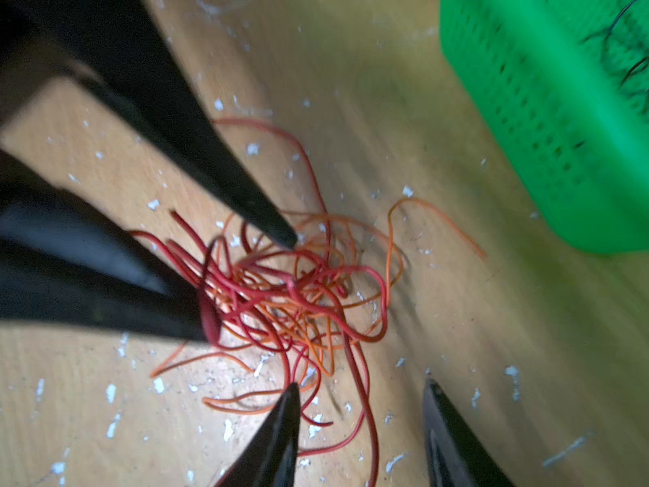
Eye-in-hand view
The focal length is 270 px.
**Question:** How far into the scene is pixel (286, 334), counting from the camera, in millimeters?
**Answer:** ~159mm

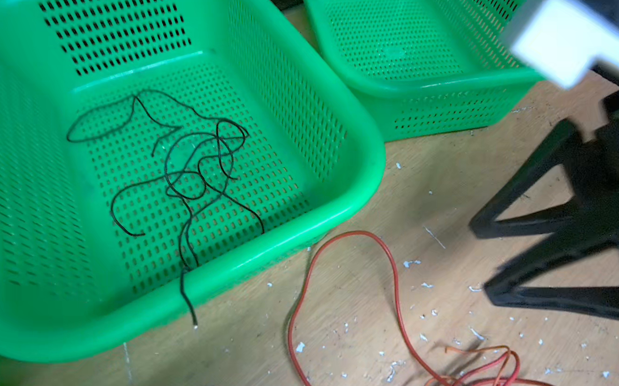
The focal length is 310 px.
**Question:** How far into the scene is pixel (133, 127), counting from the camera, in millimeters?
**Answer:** ~370mm

